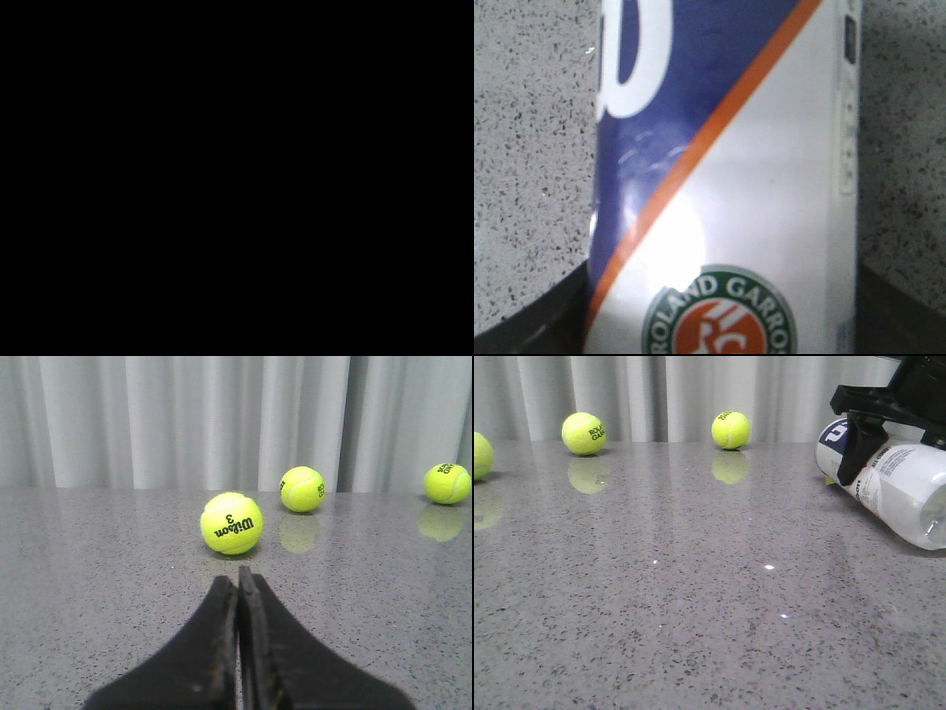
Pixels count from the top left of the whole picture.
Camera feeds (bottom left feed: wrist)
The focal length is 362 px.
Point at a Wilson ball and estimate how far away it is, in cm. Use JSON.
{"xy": [232, 522], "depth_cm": 36.4}
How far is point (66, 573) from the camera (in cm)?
35.5
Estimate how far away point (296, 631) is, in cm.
7.6
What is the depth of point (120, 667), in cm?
23.5
